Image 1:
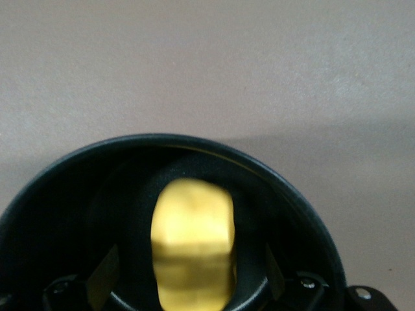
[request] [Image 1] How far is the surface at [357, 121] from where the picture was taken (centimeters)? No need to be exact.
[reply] 19
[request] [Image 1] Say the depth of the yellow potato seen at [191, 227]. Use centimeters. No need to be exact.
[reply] 15
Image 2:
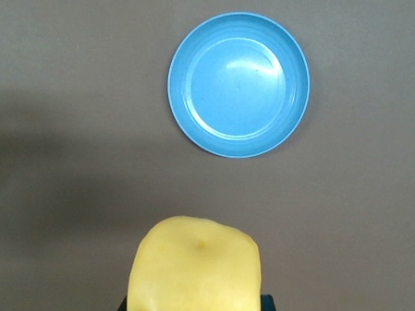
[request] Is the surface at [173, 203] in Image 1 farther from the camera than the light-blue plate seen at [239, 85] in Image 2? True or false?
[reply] False
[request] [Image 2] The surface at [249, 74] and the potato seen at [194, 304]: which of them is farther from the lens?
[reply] surface at [249, 74]
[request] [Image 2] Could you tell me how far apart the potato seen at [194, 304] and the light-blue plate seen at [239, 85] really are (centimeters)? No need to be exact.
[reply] 42
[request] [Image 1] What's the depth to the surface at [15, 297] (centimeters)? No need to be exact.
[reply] 10
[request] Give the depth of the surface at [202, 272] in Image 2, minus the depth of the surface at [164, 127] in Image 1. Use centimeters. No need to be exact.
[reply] -6
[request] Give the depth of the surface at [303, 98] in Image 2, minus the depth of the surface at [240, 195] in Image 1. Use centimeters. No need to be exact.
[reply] 31
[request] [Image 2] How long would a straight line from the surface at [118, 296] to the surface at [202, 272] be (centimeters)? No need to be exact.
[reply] 52
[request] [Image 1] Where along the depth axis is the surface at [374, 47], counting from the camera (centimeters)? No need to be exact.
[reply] 18
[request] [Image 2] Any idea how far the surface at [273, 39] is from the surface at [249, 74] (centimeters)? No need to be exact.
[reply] 6
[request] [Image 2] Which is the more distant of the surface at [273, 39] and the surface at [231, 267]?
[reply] surface at [273, 39]
